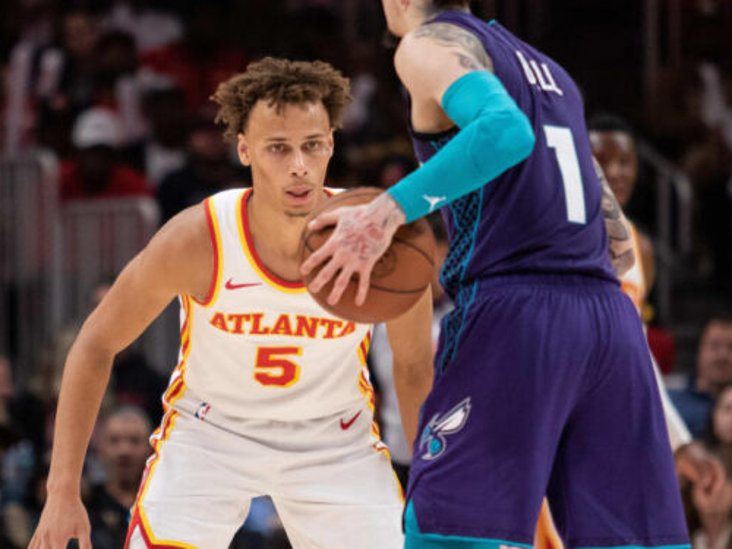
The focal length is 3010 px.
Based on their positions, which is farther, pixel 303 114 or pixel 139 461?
pixel 139 461

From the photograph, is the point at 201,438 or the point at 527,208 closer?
the point at 527,208

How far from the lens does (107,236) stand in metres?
20.0

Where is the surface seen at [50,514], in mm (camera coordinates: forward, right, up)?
(8362, -879, -669)

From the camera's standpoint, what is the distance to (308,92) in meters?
8.52

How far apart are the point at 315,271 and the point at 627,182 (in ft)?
14.5

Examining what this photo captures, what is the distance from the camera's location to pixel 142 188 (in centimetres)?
2104

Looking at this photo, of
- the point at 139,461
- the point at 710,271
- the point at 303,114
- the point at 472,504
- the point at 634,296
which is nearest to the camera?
the point at 472,504

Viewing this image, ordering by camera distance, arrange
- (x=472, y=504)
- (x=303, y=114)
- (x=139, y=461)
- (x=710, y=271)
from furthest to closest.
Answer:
(x=710, y=271) → (x=139, y=461) → (x=303, y=114) → (x=472, y=504)

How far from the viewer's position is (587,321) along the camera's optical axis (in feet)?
23.1

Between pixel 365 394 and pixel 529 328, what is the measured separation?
2.31 metres

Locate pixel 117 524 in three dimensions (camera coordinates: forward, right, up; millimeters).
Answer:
(14381, -1188, -1199)

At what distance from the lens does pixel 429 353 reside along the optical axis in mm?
8895

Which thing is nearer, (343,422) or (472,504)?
(472,504)

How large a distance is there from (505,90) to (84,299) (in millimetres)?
13129

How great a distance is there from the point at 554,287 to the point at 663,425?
450mm

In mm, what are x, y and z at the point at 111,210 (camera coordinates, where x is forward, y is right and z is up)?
(19991, -1691, 429)

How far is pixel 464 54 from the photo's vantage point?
6946 millimetres

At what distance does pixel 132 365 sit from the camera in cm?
1817

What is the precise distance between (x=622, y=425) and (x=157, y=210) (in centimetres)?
1349

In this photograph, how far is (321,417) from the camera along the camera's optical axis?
9054 mm

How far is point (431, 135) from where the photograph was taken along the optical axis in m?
7.25

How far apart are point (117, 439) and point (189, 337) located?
224 inches
